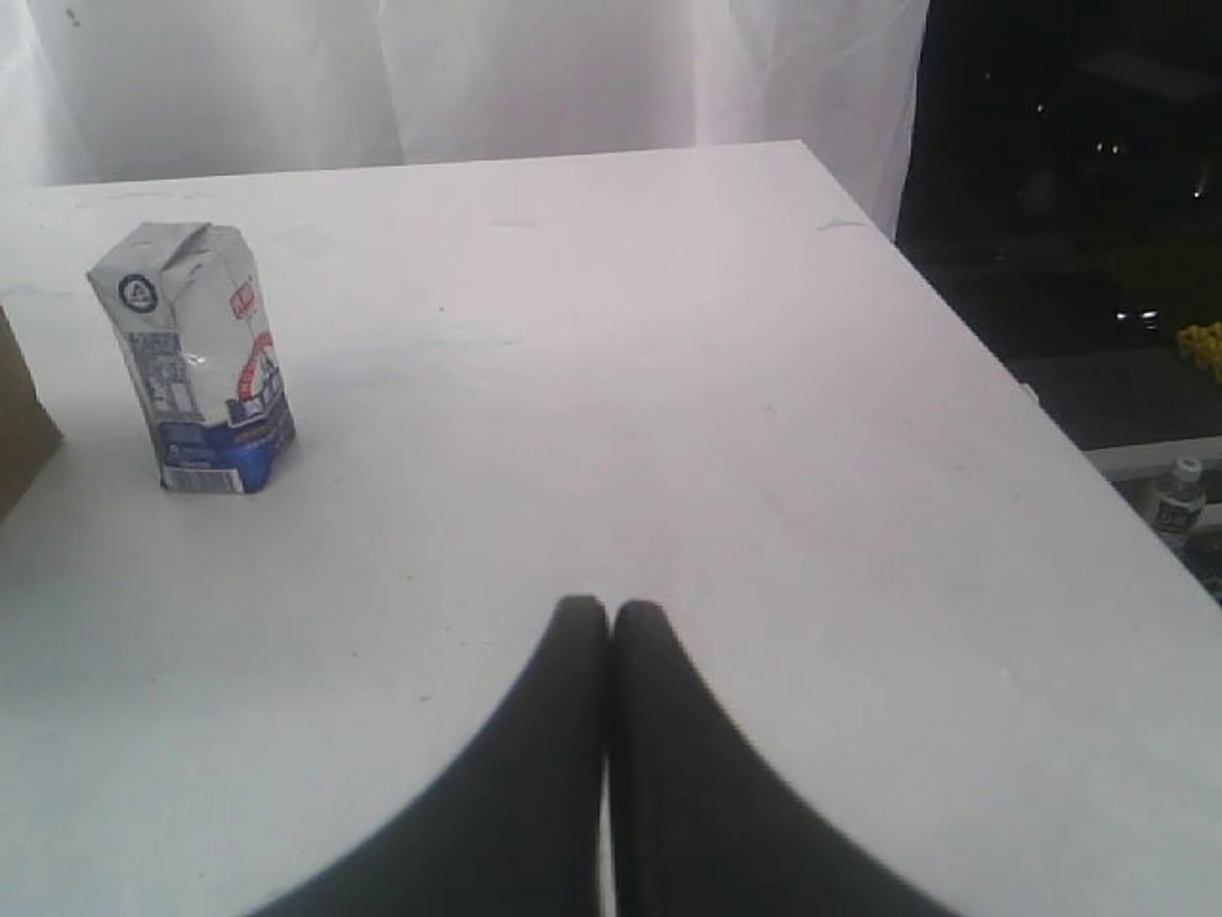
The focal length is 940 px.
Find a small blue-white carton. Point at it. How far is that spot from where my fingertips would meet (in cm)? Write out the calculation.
Where the fingertips would meet: at (604, 664), depth ≈ 12.0 cm
Small blue-white carton: at (193, 362), depth ≈ 36.3 cm
Ahead = object depth − fingertip depth = 36.3 − 12.0 = 24.3 cm
Right of the fingertips ≈ -15.9 cm
Down from the fingertips ≈ -5.2 cm
Distance = √(ahead² + right² + down²) = √(24.3² + (-15.9)² + (-5.2)²) = 29.5 cm
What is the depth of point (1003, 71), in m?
2.132
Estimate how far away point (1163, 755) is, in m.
0.278
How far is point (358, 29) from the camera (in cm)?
73.5
